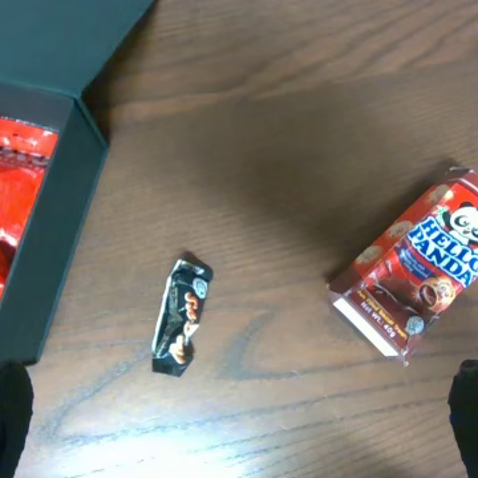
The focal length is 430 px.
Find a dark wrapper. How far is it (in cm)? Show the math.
Position in the image: (185, 296)
Edge pixels: (167, 373), (194, 259)
Apparent span = sqrt((194 - 167)^2 + (373 - 259)^2) = 117 px
True span ≈ 8.4 cm
Distance = focal length * true span / apparent span = 430 * 8.4 / 117 = 30.9 cm
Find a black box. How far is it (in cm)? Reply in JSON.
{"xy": [13, 55], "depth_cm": 29.0}
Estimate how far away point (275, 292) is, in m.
0.34
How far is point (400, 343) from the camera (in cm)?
28.9
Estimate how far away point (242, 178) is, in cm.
35.8
